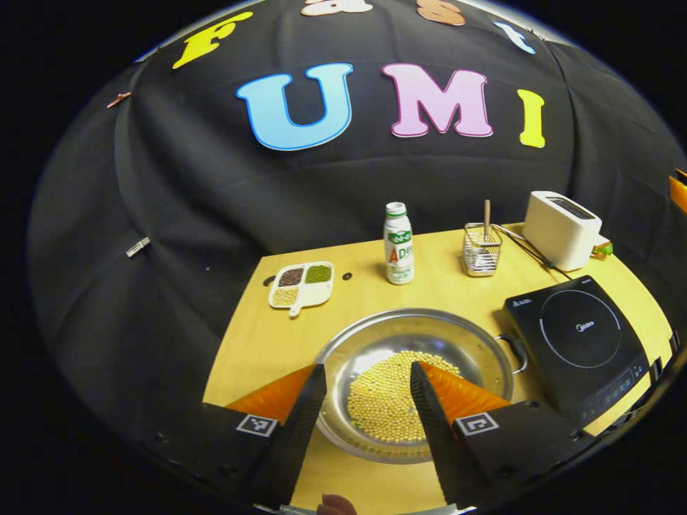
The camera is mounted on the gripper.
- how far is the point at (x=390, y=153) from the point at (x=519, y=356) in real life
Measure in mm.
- Around 657mm.
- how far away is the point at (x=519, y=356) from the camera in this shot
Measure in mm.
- Maybe 272mm.
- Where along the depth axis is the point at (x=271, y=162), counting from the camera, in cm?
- The point at (x=271, y=162) sits about 59.5cm away.
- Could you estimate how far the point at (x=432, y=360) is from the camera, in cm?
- It's roughly 33.3cm from the lens.
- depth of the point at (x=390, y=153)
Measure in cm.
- Approximately 60.0cm.
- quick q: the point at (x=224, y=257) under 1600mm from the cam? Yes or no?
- yes
